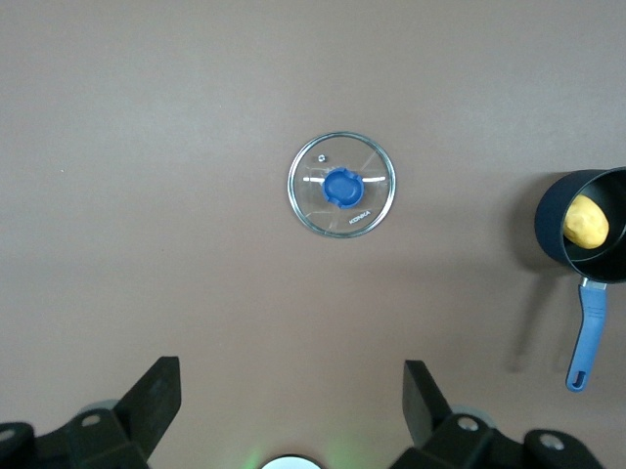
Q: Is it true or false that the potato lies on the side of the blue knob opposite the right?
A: false
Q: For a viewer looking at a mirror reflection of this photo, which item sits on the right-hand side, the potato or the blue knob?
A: the blue knob
